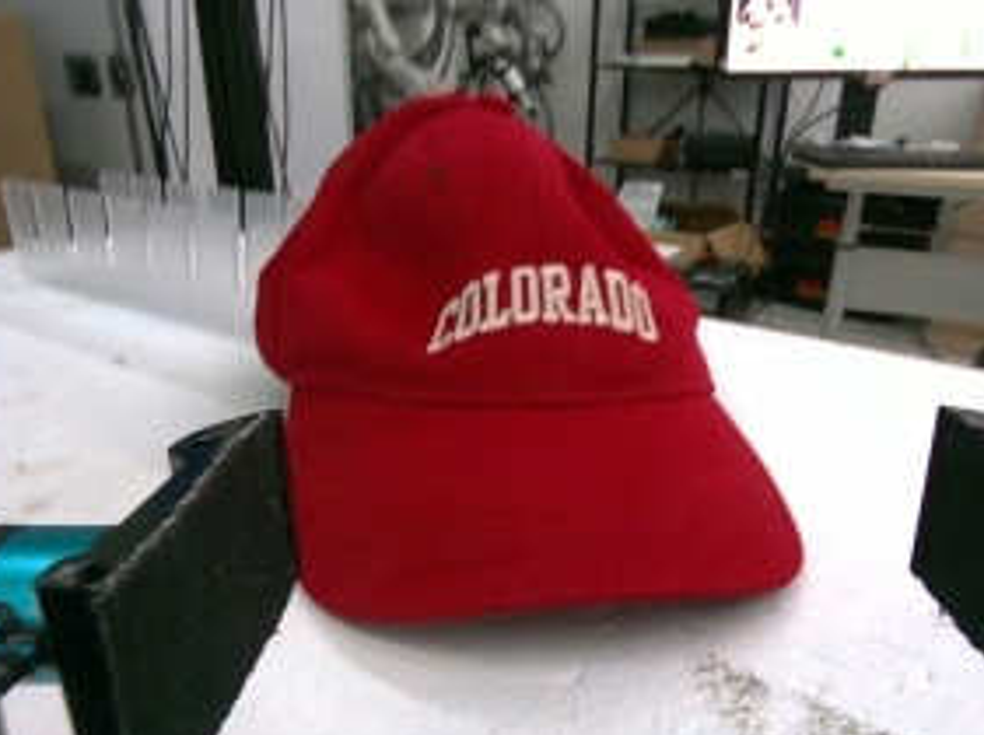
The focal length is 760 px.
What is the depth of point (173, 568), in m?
0.071
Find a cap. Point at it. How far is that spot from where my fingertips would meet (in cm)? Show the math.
Where the fingertips would meet: pixel (584, 477), depth ≈ 11.2 cm
Cap: pixel (520, 383), depth ≈ 23.4 cm
Ahead = object depth − fingertip depth = 23.4 − 11.2 = 12.2 cm
Right of the fingertips ≈ -1.0 cm
Down from the fingertips ≈ -2.0 cm
Total distance = √(ahead² + right² + down²) = √(12.2² + (-1.0)² + (-2.0)²) = 12.4 cm
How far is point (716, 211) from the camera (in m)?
2.772
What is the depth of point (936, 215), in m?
2.388
